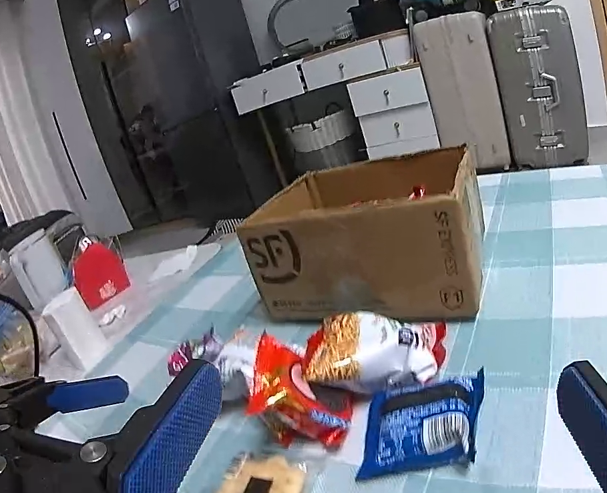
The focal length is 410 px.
Check whether the distance from the camera to the blue packet at (421, 423) exceeds 50 cm. (Y/N)
N

From where this photo was taken, how far away is the cluttered side table at (139, 303) (cm)?
85 cm

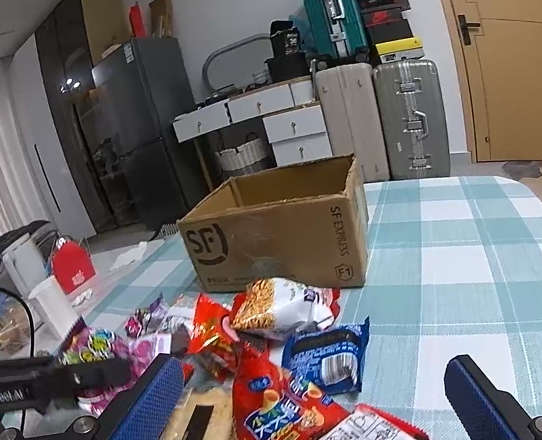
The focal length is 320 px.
Check whether the distance from the camera to pixel (240, 236) exceeds 76 cm. (Y/N)
N

From where this photo was taken, how far away is pixel (405, 312) (cm)?
26 cm

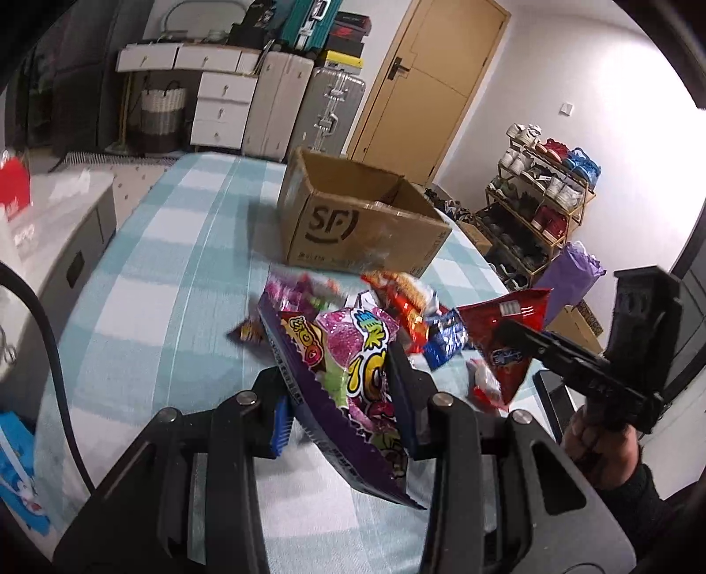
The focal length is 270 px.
Check whether the distance from the camera to the open cardboard box at (358, 230) exceeds 80 cm. (Y/N)
N

From where this photo was taken, how far away is the shoe rack at (543, 199) (cm)?
144 cm

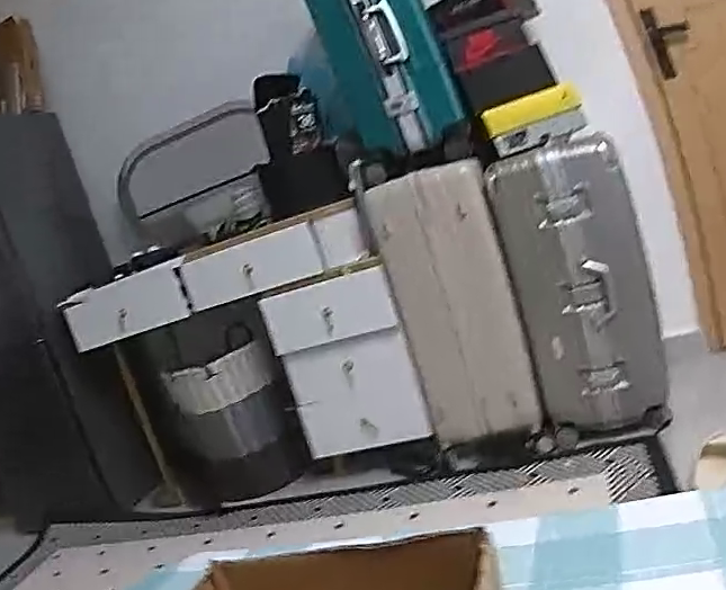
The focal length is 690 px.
Check whether the distance from the camera to pixel (660, 264) exceeds 380 cm. (Y/N)
N

From where this photo was taken, how far away is pixel (532, 224) (cm)?
168 cm

